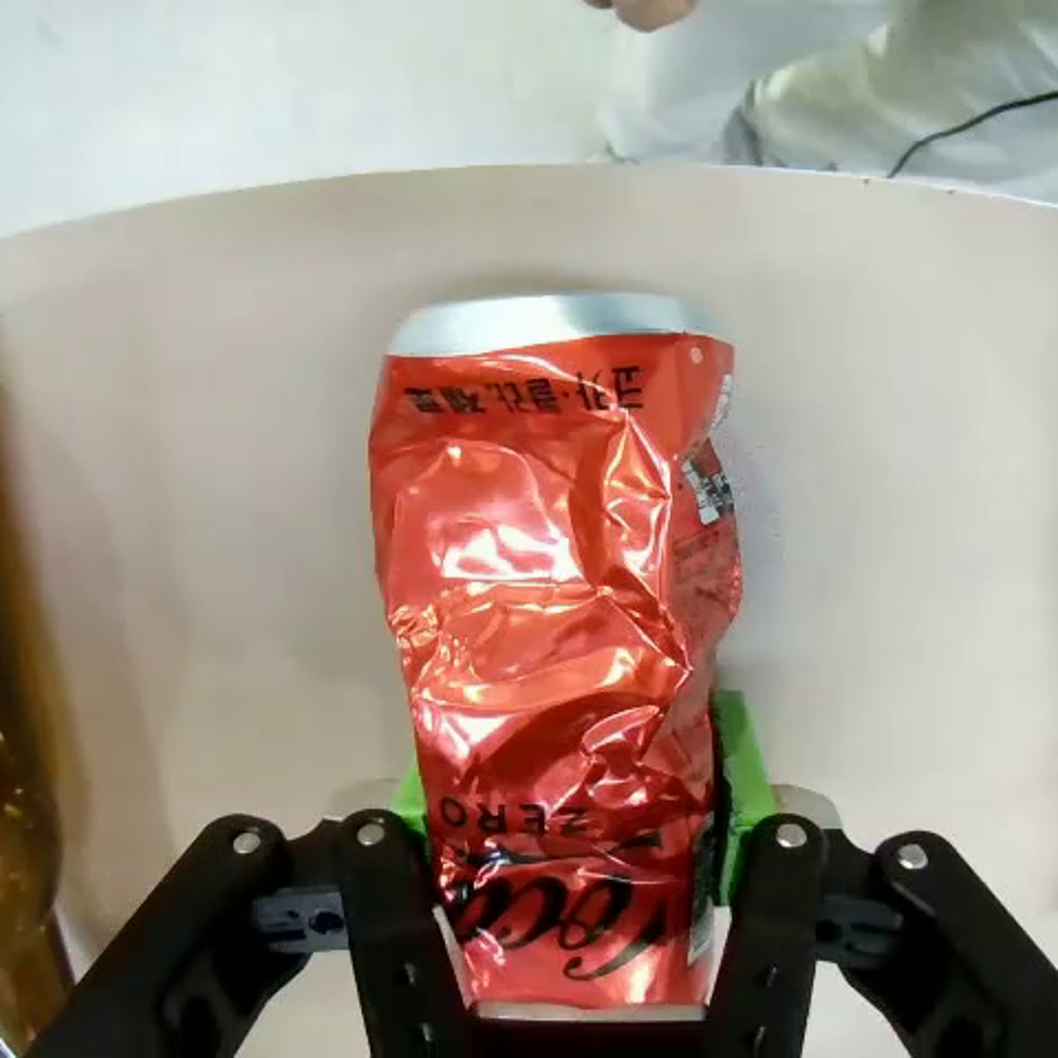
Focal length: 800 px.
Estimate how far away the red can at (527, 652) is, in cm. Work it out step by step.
True size ≈ 4.5 cm
Opposite edges: (402, 658), (713, 645)
Apparent size = √((713 − 402)² + (658 − 645)²) = 311 px
Depth = focal length × true size ÷ apparent size = 800 × 4.5 ÷ 311 = 11.6 cm
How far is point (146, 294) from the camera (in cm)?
13.7
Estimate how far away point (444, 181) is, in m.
0.134
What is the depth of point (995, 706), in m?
0.160
